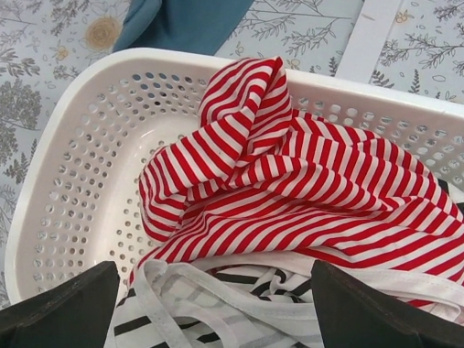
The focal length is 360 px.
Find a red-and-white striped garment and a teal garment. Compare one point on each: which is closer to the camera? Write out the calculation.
Red-and-white striped garment: at (268, 178), depth ~ 22.8 cm
Teal garment: at (195, 27), depth ~ 36.0 cm
Depths: 22.8 < 36.0
Closer to the camera: red-and-white striped garment
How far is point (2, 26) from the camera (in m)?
0.434
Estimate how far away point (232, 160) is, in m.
0.213
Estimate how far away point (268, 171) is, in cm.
22.7
